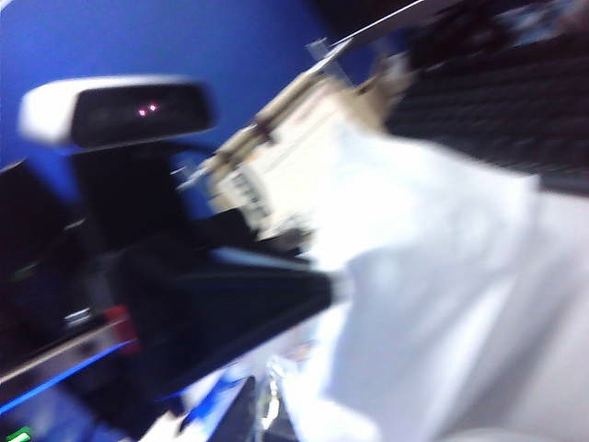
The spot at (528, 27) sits 44 centimetres from the camera.
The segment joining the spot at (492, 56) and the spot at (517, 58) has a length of 4 centimetres.
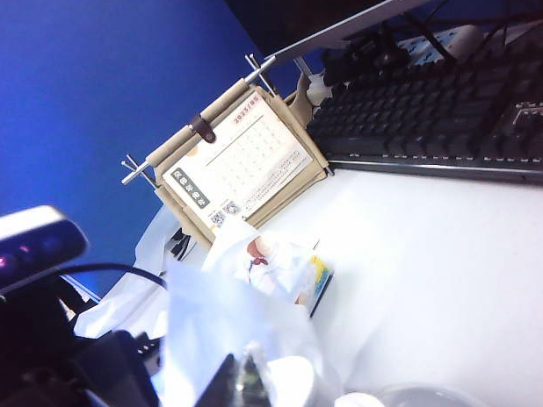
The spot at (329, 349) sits 32 centimetres from the camera.
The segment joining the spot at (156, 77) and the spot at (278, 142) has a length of 31 centimetres.
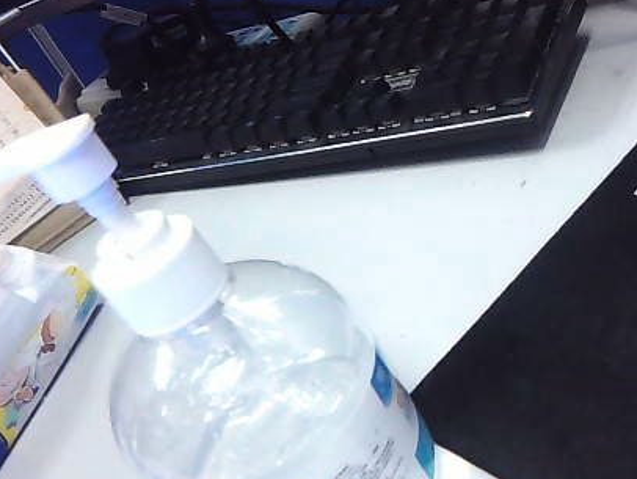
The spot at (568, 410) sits 25 centimetres from the camera.
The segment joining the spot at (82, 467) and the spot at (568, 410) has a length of 23 centimetres.
